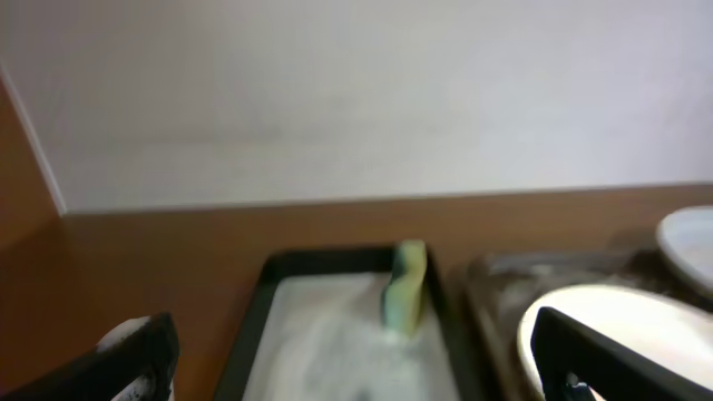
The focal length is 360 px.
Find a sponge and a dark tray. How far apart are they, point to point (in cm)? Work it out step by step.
Sponge: pixel (399, 296), depth ≈ 33.2 cm
Dark tray: pixel (291, 263), depth ≈ 43.1 cm
Difference across the image ≈ 11.8 cm
Depth difference = 43.1 − 33.2 = 9.9 cm
Straight-line distance = √(difference across the image² + depth difference²) = √(11.8² + 9.9²) = 15.4 cm
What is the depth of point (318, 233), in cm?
54.7
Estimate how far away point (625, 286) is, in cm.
39.1
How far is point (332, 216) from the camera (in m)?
0.594
